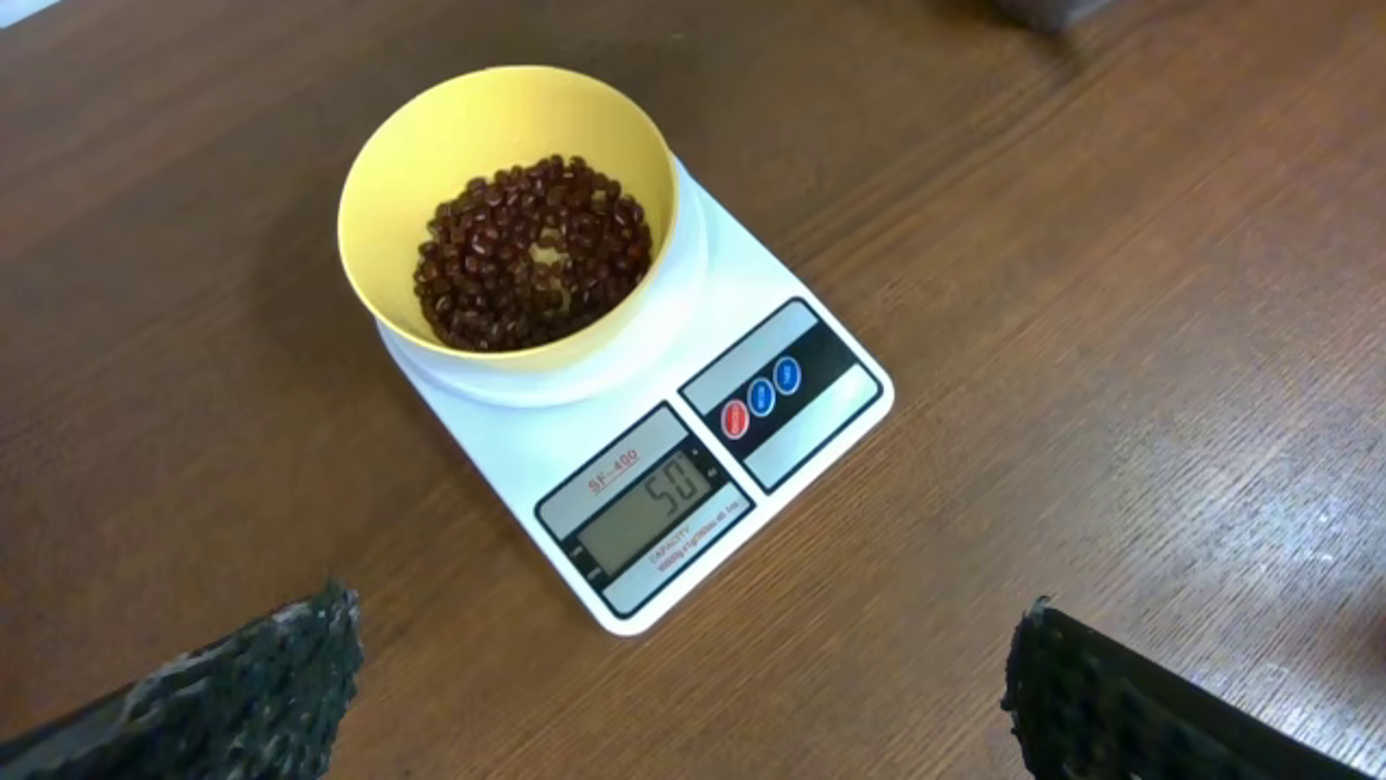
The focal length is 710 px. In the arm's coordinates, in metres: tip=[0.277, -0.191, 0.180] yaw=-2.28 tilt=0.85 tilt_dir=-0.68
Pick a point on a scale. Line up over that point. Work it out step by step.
Scale: at (748, 401)
Spot straight below the gripper: (708, 666)
Error right in the image: about 0.016 m
Error up in the image: about 0.101 m
Image right, in the arm's axes = (cos(yaw), sin(yaw)) = (cos(-2.28), sin(-2.28)) = (-0.651, -0.759)
Image up, in the arm's axes = (-sin(yaw), cos(yaw)) = (0.759, -0.651)
Move = error right * image right + error up * image up = 0.016 * (-0.651, -0.759) + 0.101 * (0.759, -0.651) = (0.066, -0.078) m
Target = tip + move = (0.277, -0.191) + (0.066, -0.078) = (0.343, -0.269) m
Distance to move = sqrt(0.066^2 + (-0.078)^2) = 0.102 m
Lined up before the move (within 0.02 m)? 0.102 >= 0.02, so no
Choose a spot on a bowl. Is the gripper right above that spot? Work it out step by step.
Bowl: at (522, 360)
Spot straight below the gripper: (708, 666)
Error right in the image: about -0.062 m
Error up in the image: about 0.093 m
Image right, in the arm's axes = (cos(yaw), sin(yaw)) = (cos(-2.28), sin(-2.28)) = (-0.651, -0.759)
Image up, in the arm's axes = (-sin(yaw), cos(yaw)) = (0.759, -0.651)
Move = error right * image right + error up * image up = -0.062 * (-0.651, -0.759) + 0.093 * (0.759, -0.651) = (0.111, -0.013) m
Target = tip + move = (0.277, -0.191) + (0.111, -0.013) = (0.388, -0.204) m
Distance to move = sqrt(0.111^2 + (-0.013)^2) = 0.112 m
Lined up (within 0.02 m)? 0.112 >= 0.02, so no
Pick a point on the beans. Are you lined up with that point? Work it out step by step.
Beans: at (531, 243)
Spot straight below the gripper: (708, 666)
Error right in the image: about -0.072 m
Error up in the image: about 0.157 m
Image right, in the arm's axes = (cos(yaw), sin(yaw)) = (cos(-2.28), sin(-2.28)) = (-0.651, -0.759)
Image up, in the arm's axes = (-sin(yaw), cos(yaw)) = (0.759, -0.651)
Move = error right * image right + error up * image up = -0.072 * (-0.651, -0.759) + 0.157 * (0.759, -0.651) = (0.166, -0.048) m
Target = tip + move = (0.277, -0.191) + (0.166, -0.048) = (0.443, -0.239) m
Distance to move = sqrt(0.166^2 + (-0.048)^2) = 0.173 m
Lined up (within 0.02 m)? 0.173 >= 0.02, so no
